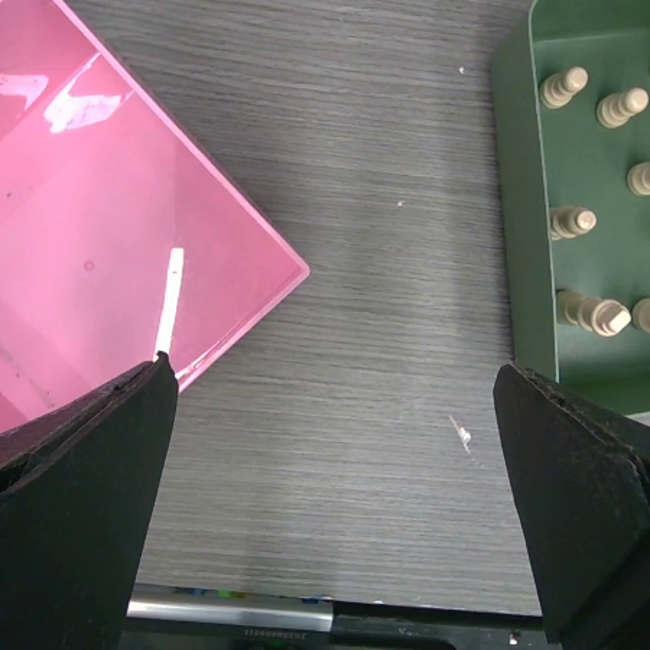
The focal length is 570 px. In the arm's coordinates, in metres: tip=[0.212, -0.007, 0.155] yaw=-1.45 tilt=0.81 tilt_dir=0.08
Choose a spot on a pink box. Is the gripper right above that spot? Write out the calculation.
Pink box: at (33, 246)
Where the gripper would land: (328, 324)
Offset right in the picture ≈ -0.146 m
Offset up in the picture ≈ 0.040 m
Picture right, in the arm's axes = (cos(yaw), sin(yaw)) = (cos(-1.45), sin(-1.45)) = (0.121, -0.993)
Picture up, in the arm's axes = (-sin(yaw), cos(yaw)) = (0.993, 0.121)
Move = offset right × picture right + offset up × picture up = -0.146 × (0.121, -0.993) + 0.040 × (0.993, 0.121) = (0.022, 0.150) m
Goal = tip + move = (0.212, -0.007) + (0.022, 0.150) = (0.234, 0.143) m
Distance to move = √(0.022² + 0.150²) = 0.152 m
Lined up (within 0.02 m)? 0.152 ≥ 0.02, so no
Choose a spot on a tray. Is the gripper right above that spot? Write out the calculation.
Tray: at (523, 217)
Where the gripper would land: (328, 324)
Offset right in the picture ≈ 0.088 m
Offset up in the picture ≈ 0.052 m
Picture right, in the arm's axes = (cos(yaw), sin(yaw)) = (cos(-1.45), sin(-1.45)) = (0.121, -0.993)
Picture up, in the arm's axes = (-sin(yaw), cos(yaw)) = (0.993, 0.121)
Move = offset right × picture right + offset up × picture up = 0.088 × (0.121, -0.993) + 0.052 × (0.993, 0.121) = (0.062, -0.081) m
Goal = tip + move = (0.212, -0.007) + (0.062, -0.081) = (0.274, -0.088) m
Distance to move = √(0.062² + (-0.081)²) = 0.102 m
Lined up (within 0.02 m)? 0.102 ≥ 0.02, so no
